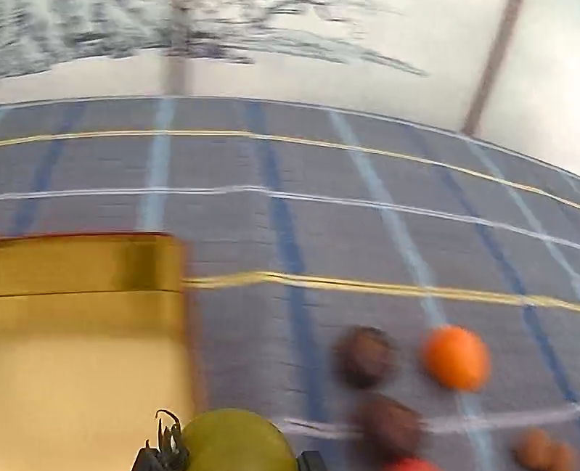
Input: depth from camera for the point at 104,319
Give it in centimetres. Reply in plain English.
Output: Measured from the camera, the point at 104,319 is 24.8 cm away.
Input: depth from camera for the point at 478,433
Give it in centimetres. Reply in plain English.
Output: Measured from the camera, the point at 478,433 is 23.9 cm away.
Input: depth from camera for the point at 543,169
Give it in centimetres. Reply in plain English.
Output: Measured from the camera, the point at 543,169 is 63.5 cm away.
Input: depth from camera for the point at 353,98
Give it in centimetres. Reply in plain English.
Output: Measured from the camera, the point at 353,98 is 69.2 cm away.
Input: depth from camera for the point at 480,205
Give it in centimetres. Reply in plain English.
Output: Measured from the camera, the point at 480,205 is 46.4 cm away.
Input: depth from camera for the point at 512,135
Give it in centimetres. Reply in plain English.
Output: Measured from the camera, the point at 512,135 is 75.4 cm away.
